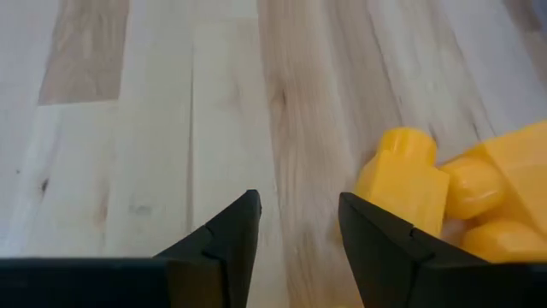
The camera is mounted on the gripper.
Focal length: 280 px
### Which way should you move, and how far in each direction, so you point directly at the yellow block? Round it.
Right by 4 cm, then up by 0 cm

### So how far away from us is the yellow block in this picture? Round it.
11 cm

